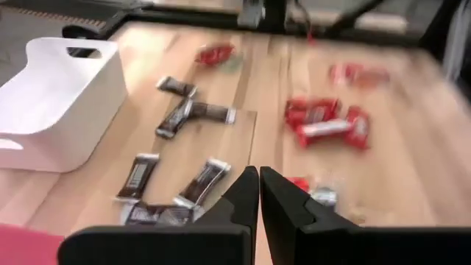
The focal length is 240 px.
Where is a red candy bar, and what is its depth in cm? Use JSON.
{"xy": [215, 54], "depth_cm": 47.1}
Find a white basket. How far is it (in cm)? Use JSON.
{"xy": [62, 96], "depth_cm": 38.6}
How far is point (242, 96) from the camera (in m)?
0.412
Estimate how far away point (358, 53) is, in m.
0.526
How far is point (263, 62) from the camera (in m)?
0.487
